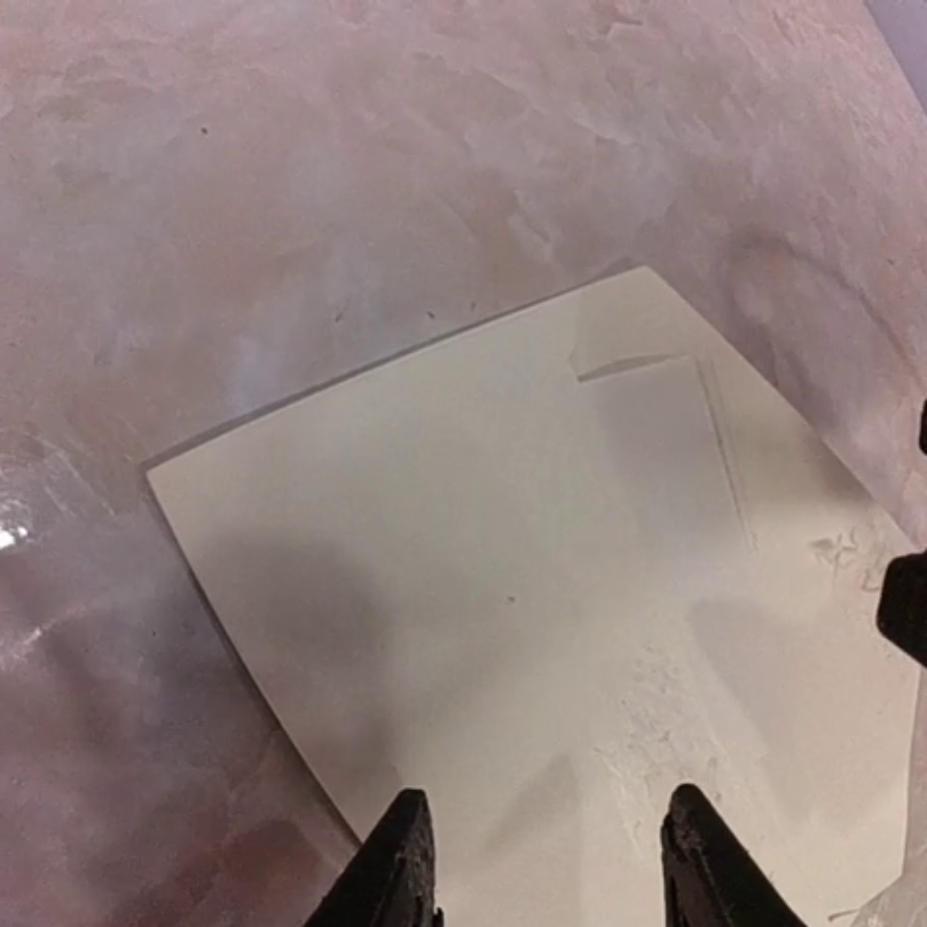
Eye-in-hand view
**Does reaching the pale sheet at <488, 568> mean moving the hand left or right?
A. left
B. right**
A

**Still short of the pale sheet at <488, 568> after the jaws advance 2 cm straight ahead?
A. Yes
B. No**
A

